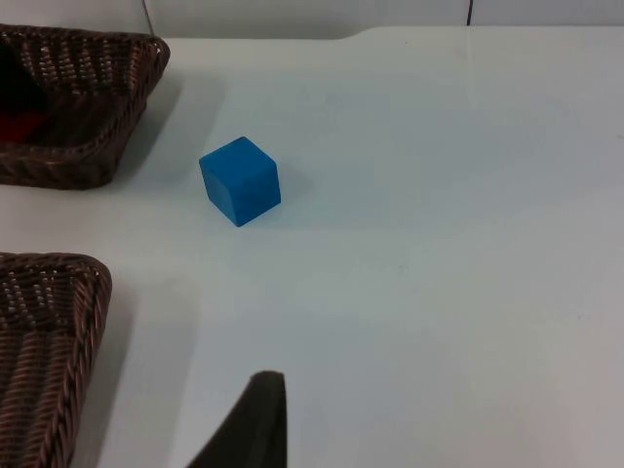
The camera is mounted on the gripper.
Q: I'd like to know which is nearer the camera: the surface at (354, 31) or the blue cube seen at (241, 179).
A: The blue cube seen at (241, 179)
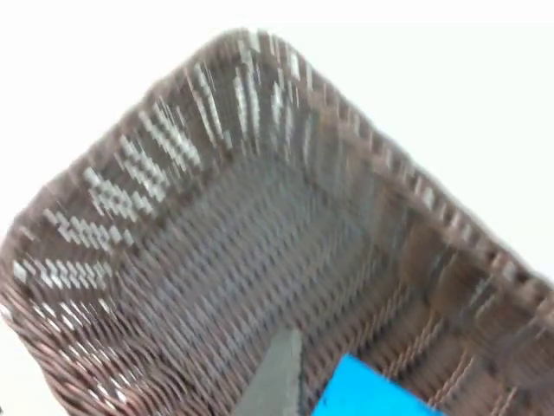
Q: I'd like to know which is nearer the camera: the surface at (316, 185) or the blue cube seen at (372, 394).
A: The blue cube seen at (372, 394)
